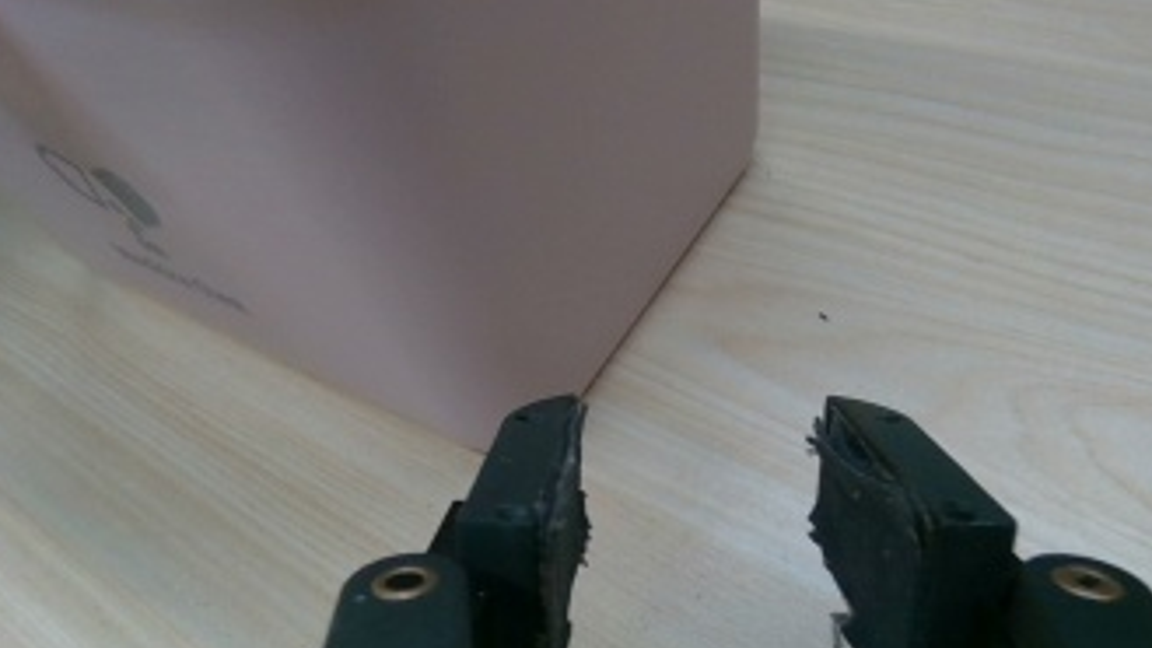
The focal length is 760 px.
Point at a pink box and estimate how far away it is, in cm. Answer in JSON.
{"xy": [407, 176], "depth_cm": 13.1}
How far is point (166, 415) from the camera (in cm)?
22.1
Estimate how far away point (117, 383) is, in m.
0.231
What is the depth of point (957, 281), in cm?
21.1
